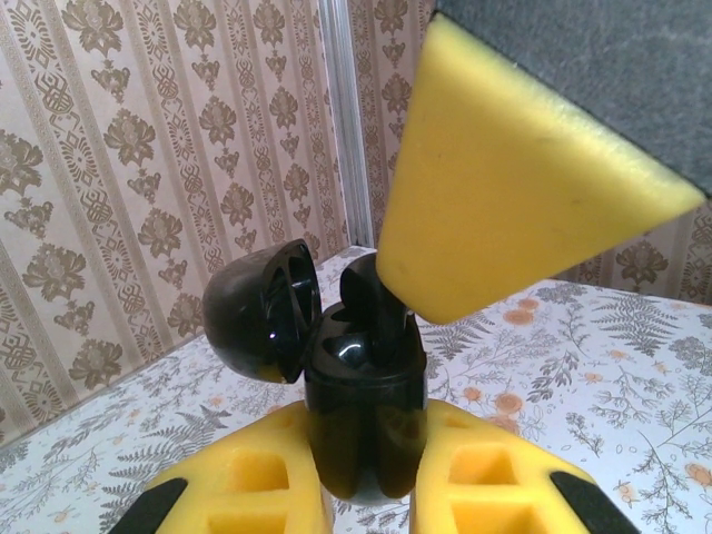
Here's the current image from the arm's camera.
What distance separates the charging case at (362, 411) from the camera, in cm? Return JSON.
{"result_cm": 6.2}
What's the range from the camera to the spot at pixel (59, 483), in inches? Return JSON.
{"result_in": 16.9}
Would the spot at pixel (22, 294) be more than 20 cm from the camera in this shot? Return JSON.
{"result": true}
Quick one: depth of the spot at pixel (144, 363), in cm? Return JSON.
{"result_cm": 63.5}
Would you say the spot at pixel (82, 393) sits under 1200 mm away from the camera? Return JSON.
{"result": true}
